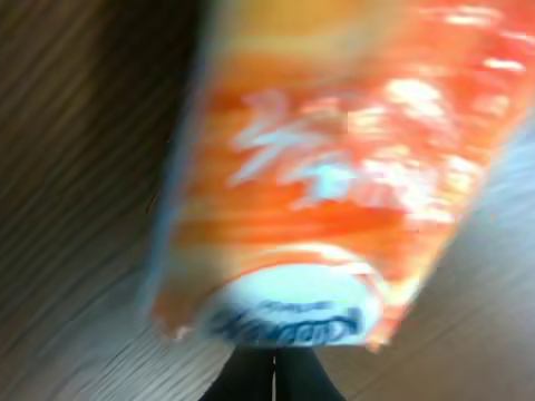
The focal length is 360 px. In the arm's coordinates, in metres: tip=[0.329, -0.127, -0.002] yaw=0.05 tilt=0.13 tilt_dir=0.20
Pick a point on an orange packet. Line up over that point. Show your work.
Orange packet: pixel (354, 167)
Spot straight below the gripper: (269, 314)
Error right in the picture: about 0.018 m
Error up in the picture: about 0.045 m
Picture right, in the arm's axes = (cos(yaw), sin(yaw)) = (cos(0.05), sin(0.05)) = (0.999, 0.050)
Picture up, in the arm's axes = (-sin(yaw), cos(yaw)) = (-0.050, 0.999)
Move = error right * picture right + error up * picture up = 0.018 * (0.999, 0.050) + 0.045 * (-0.050, 0.999) = (0.016, 0.046) m
New position = tip + move = (0.329, -0.127) + (0.016, 0.046) = (0.345, -0.081) m
Length of the move = sqrt(0.016^2 + 0.046^2) = 0.049 m
Lined up to begin with (within 0.02 m)? 0.049 >= 0.02, so no
